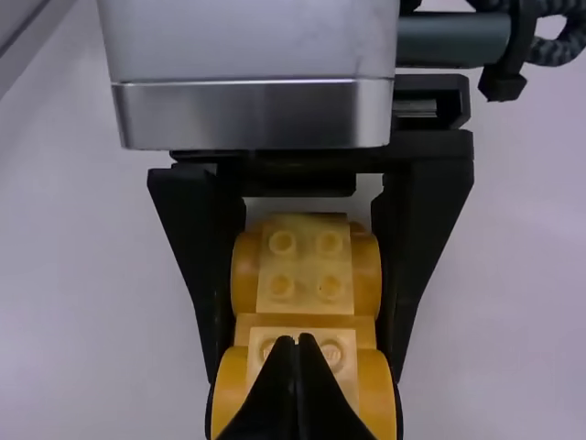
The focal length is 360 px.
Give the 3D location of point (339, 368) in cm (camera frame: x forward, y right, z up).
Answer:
(10.8, 1.4, -4.4)

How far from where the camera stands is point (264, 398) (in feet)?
0.20

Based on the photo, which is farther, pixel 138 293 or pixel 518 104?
pixel 518 104

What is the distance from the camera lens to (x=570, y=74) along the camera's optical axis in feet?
0.80

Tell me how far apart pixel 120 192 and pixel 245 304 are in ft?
0.37

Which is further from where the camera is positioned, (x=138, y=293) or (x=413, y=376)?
(x=138, y=293)

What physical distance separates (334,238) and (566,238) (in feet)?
0.41

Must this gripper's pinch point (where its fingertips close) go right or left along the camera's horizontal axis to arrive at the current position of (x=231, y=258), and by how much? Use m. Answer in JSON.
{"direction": "left", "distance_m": 0.023}

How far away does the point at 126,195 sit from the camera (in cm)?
19.4

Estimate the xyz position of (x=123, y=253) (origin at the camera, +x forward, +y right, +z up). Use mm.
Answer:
(174, -83, -14)

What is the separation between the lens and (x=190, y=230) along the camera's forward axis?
0.11 metres

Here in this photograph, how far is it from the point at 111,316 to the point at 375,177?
0.15m

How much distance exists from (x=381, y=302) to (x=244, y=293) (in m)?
0.05

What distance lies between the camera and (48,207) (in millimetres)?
191

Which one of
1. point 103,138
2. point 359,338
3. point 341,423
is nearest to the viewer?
point 341,423

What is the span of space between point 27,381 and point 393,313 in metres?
0.15

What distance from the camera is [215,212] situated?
0.11 m

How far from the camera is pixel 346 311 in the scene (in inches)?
4.63

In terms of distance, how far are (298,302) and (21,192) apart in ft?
0.58

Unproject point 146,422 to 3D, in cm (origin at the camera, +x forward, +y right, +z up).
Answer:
(13.3, -5.5, -7.4)

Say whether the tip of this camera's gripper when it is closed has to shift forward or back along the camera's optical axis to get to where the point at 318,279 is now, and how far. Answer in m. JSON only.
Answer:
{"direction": "forward", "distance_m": 0.025}

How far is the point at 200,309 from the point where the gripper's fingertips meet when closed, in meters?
0.04

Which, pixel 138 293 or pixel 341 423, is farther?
pixel 138 293

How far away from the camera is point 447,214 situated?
10.8cm

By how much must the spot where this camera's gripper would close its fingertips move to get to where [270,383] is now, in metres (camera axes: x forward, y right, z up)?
(-0.028, -0.005, 0.005)

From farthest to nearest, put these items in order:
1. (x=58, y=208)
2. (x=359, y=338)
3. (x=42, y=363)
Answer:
(x=58, y=208) > (x=42, y=363) > (x=359, y=338)

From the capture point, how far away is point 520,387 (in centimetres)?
13.7
